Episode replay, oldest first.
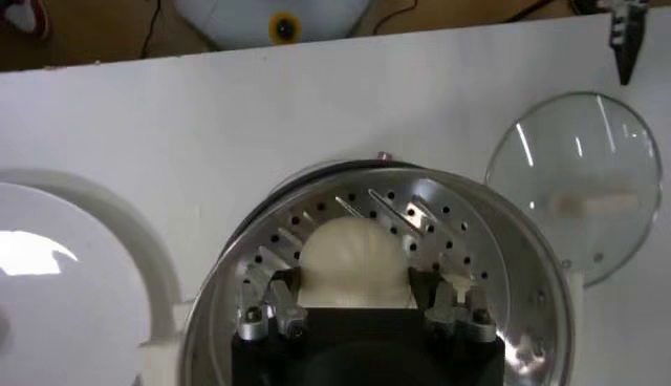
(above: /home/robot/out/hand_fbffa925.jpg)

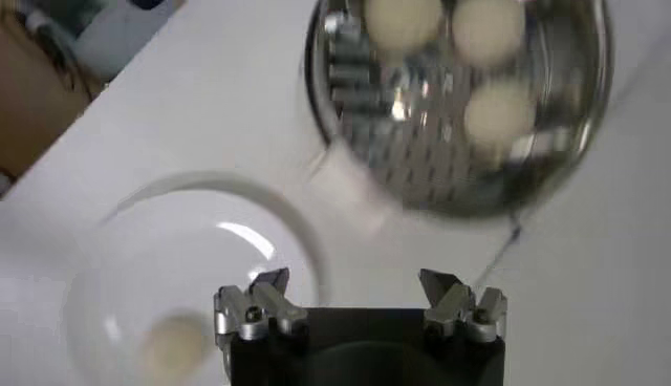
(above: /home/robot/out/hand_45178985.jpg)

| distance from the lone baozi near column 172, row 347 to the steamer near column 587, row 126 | 556 millimeters |
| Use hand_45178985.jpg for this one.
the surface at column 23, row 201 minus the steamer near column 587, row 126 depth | 72 millimeters |
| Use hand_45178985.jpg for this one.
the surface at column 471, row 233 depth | 559 millimeters |
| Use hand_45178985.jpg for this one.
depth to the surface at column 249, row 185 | 473 millimeters |
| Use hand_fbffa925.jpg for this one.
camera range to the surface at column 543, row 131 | 489 millimeters |
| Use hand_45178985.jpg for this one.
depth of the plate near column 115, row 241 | 432 millimeters |
